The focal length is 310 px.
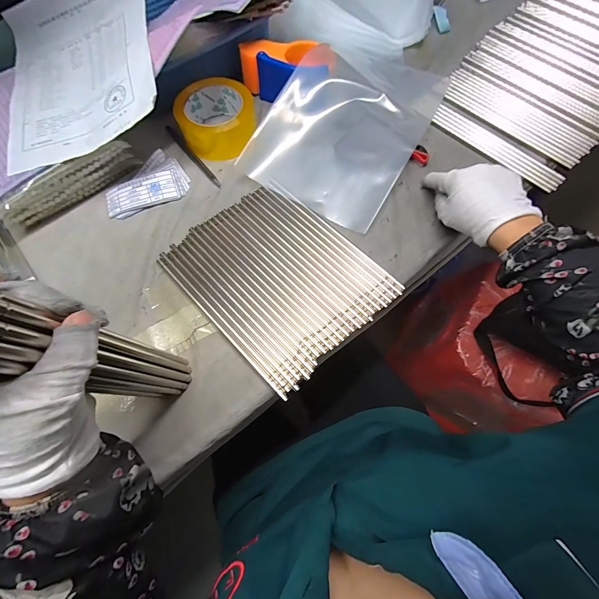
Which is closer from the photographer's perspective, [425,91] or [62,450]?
[62,450]

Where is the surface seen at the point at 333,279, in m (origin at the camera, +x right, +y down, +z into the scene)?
(0.041, -0.024, 0.369)

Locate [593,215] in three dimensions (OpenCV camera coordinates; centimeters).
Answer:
(112.2, -32.0, 117.9)

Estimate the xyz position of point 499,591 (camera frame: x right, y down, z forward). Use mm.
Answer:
(85, 124, 131)

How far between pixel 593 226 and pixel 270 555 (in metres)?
1.594

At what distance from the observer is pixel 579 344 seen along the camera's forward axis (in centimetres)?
28.0

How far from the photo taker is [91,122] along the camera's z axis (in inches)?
14.91

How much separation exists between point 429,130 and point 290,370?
39.3 cm

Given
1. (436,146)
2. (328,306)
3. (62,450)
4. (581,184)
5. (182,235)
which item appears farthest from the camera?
(581,184)

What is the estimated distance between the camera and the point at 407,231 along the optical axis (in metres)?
0.392

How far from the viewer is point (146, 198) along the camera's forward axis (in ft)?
1.358

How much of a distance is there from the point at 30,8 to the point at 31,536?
2.169 ft

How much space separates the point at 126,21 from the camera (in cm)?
40.1

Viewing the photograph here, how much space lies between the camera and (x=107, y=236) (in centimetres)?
39.9

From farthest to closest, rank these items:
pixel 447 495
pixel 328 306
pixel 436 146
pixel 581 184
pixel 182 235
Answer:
1. pixel 581 184
2. pixel 436 146
3. pixel 182 235
4. pixel 328 306
5. pixel 447 495

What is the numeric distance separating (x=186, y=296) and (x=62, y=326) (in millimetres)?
197

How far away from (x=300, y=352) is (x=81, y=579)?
232 millimetres

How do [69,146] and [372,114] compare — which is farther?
[372,114]

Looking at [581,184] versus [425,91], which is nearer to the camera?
[425,91]

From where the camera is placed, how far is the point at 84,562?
196mm

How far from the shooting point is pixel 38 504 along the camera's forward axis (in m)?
0.177

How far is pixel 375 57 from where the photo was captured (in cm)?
50.6

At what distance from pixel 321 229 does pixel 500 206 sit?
0.194 metres
